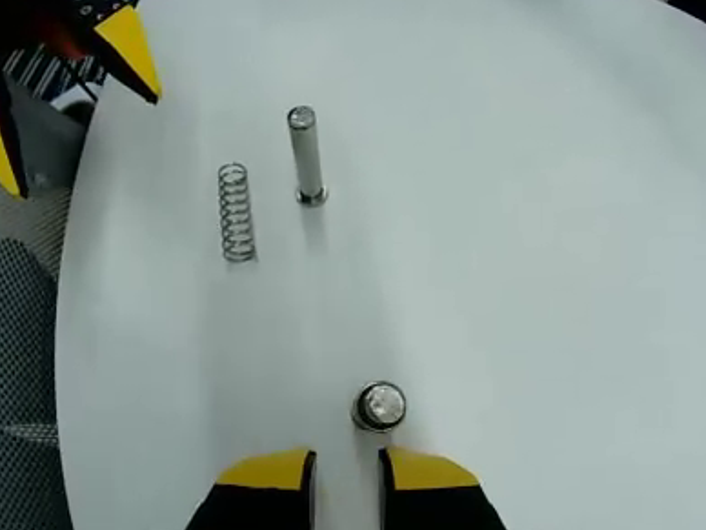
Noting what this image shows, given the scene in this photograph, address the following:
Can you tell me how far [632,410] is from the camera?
0.153 m

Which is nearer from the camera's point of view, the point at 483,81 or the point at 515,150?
the point at 515,150

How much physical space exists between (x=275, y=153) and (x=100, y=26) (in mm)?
123

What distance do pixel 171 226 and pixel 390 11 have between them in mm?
261

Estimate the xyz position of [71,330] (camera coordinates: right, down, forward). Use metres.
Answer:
(-0.152, 0.034, 0.167)

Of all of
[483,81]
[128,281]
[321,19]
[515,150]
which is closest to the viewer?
[128,281]

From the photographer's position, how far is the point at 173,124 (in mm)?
226

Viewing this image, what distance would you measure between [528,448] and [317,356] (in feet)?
0.349

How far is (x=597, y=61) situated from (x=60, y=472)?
1.756 feet

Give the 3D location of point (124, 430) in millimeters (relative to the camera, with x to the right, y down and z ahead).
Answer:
(-107, 78, 147)

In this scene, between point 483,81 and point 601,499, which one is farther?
point 483,81

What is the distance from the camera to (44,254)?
192 millimetres

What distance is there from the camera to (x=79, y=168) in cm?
21.5

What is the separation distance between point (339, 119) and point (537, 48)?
21.0 cm

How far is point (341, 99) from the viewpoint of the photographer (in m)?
0.234

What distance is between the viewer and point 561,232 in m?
0.195

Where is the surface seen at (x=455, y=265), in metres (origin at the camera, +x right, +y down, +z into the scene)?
(0.051, 0.000, 0.185)

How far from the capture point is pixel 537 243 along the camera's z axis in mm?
192

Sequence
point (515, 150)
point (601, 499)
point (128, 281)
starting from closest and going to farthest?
point (601, 499) < point (128, 281) < point (515, 150)

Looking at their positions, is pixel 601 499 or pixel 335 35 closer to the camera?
pixel 601 499

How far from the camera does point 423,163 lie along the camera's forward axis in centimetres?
21.1

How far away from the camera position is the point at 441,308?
175 mm

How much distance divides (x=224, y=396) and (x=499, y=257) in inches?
5.83
